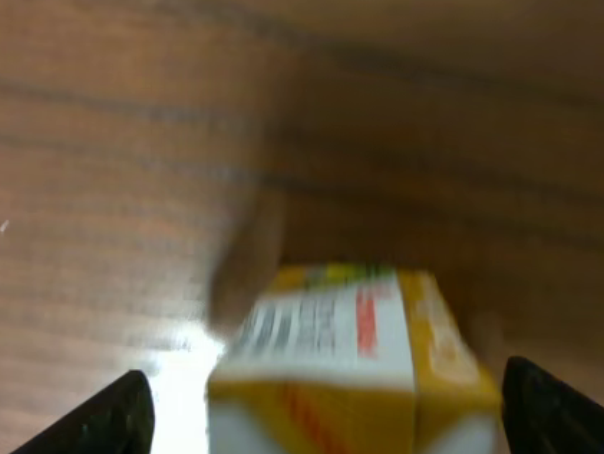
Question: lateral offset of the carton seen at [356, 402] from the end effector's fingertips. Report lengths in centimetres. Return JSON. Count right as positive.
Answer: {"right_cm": 0.5}

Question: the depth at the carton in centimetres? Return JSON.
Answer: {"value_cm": 5.8}

